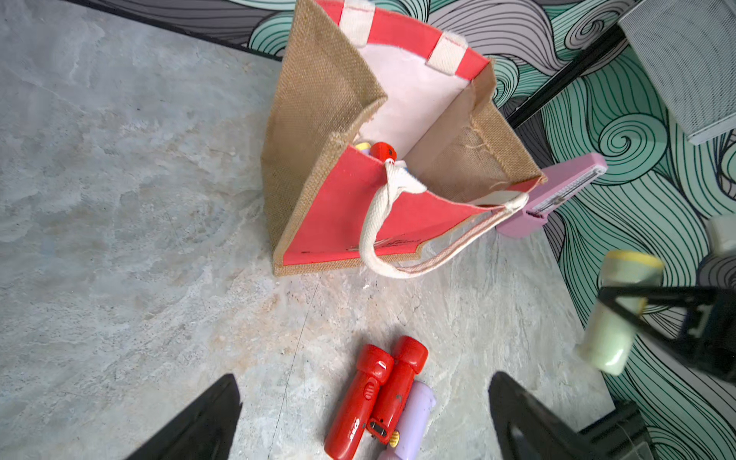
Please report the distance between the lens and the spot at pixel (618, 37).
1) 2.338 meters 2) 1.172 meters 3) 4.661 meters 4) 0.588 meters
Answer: 4
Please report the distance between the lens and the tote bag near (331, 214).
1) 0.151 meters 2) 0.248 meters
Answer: 2
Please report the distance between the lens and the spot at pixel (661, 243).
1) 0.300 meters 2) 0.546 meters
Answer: 2
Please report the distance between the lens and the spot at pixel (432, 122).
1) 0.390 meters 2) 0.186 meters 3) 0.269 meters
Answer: 1
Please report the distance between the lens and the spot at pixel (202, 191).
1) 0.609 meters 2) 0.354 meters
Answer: 2
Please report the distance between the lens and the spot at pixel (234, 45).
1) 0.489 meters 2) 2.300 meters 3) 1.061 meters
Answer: 1
